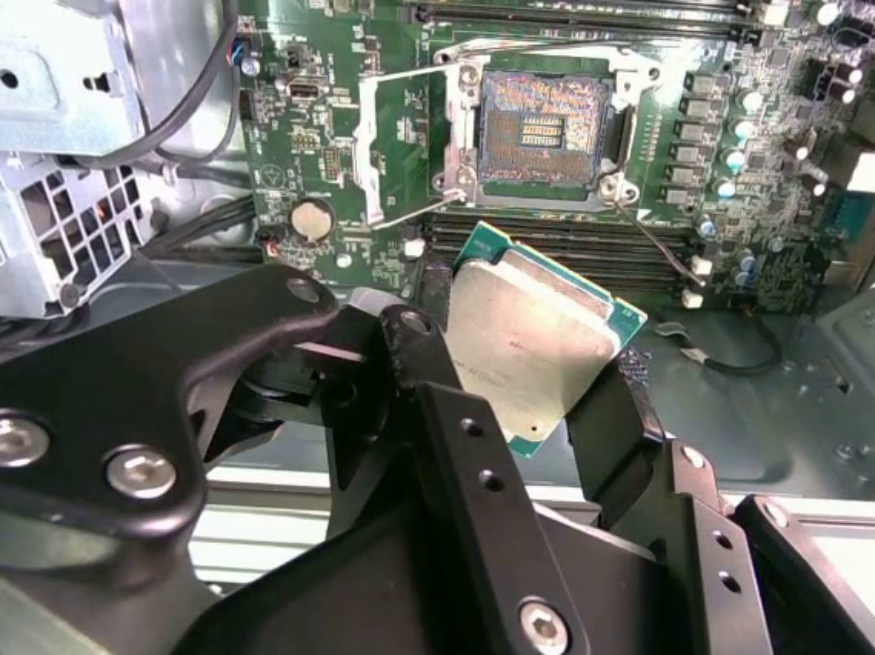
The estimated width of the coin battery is 2 cm.
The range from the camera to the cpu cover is 29 cm.
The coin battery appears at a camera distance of 31 cm.
